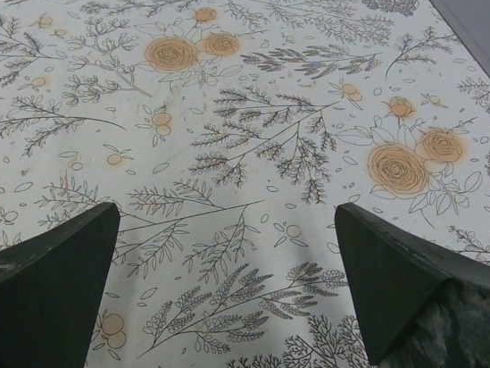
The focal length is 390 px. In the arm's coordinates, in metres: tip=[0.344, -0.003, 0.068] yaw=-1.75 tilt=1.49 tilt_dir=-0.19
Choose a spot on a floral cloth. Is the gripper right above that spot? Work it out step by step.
Floral cloth: pixel (228, 88)
Where the gripper would land: (219, 271)
Error right in the picture ≈ 0.004 m
Error up in the picture ≈ 0.134 m
Picture right, in the arm's axes = (cos(yaw), sin(yaw)) = (cos(-1.75), sin(-1.75)) = (-0.178, -0.984)
Picture up, in the arm's axes = (-sin(yaw), cos(yaw)) = (0.984, -0.178)
Move = error right × picture right + error up × picture up = 0.004 × (-0.178, -0.984) + 0.134 × (0.984, -0.178) = (0.131, -0.028) m
Goal = tip + move = (0.344, -0.003) + (0.131, -0.028) = (0.475, -0.031) m
Distance to move = √(0.131² + (-0.028)²) = 0.134 m
Lined up (within 0.02 m)? 0.134 ≥ 0.02, so no
